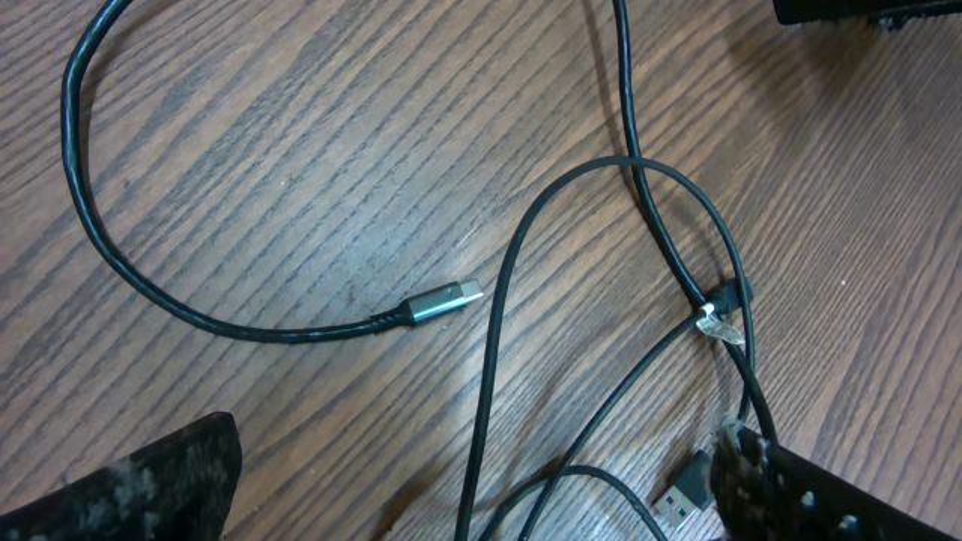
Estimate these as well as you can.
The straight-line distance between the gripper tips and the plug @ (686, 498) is 0.136m.
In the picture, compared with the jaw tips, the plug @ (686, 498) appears lower.
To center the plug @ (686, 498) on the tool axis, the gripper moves 0.080m right and 0.091m down.
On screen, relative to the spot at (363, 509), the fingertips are higher.
